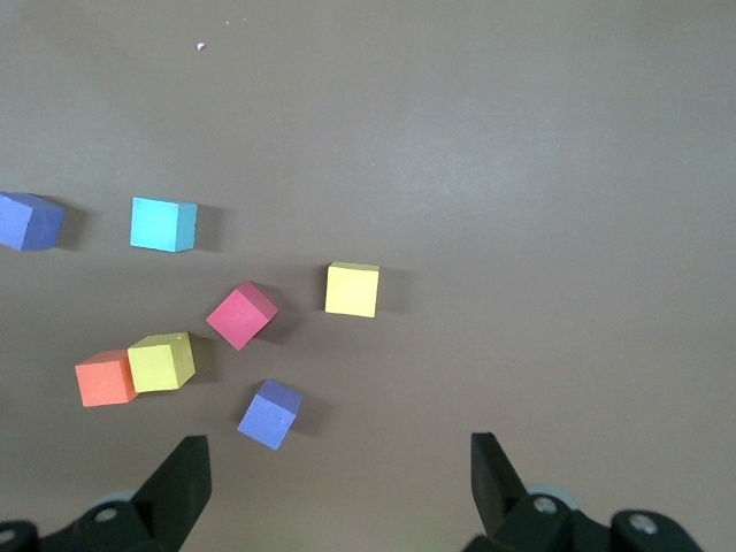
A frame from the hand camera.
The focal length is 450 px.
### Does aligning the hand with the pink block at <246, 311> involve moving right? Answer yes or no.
no

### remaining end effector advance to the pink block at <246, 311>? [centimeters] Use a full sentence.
To be level with the pink block at <246, 311>, the gripper must still advance 40.4 centimeters.

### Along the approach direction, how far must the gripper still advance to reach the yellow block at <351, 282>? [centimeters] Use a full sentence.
Along the gripper's pointing direction, the yellow block at <351, 282> lies ahead of the fingertips by 40.1 centimeters.

